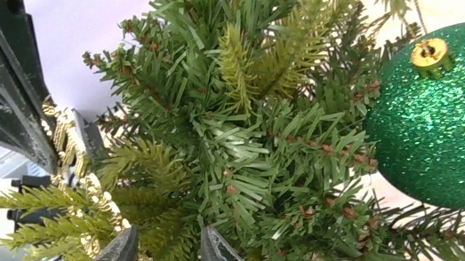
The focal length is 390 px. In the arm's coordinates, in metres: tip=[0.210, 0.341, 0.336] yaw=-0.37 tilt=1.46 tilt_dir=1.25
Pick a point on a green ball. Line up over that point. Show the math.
Green ball: at (464, 117)
Going straight down, the gripper lands at: (189, 253)
Gap right in the picture ~ 0.109 m
Gap up in the picture ~ 0.027 m
Picture right, in the arm's axes = (cos(yaw), sin(yaw)) = (cos(-0.37), sin(-0.37)) = (0.932, -0.362)
Picture up, in the arm's axes = (-sin(yaw), cos(yaw)) = (0.362, 0.932)
Move = gap right * picture right + gap up * picture up = 0.109 * (0.932, -0.362) + 0.027 * (0.362, 0.932) = (0.111, -0.014) m
Target = tip + move = (0.210, 0.341) + (0.111, -0.014) = (0.321, 0.327) m
Length of the move = sqrt(0.111**2 + (-0.014)**2) = 0.112 m
Lined up already (within 0.02 m)? 0.112 >= 0.02, so no
